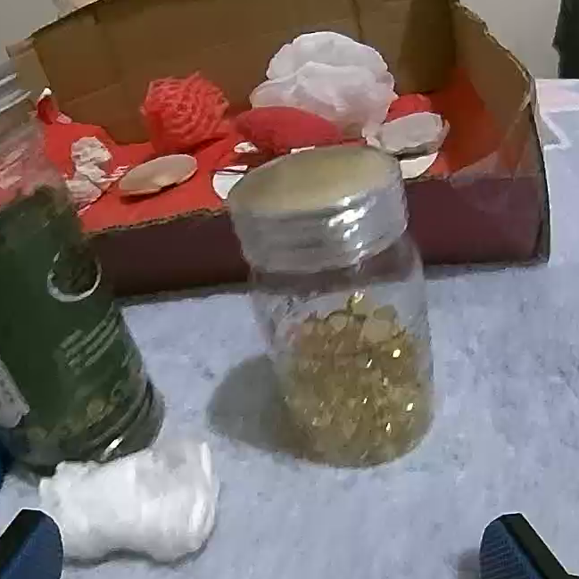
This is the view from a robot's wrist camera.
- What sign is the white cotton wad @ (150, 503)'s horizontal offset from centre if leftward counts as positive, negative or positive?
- Positive
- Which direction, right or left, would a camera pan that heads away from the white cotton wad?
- Right
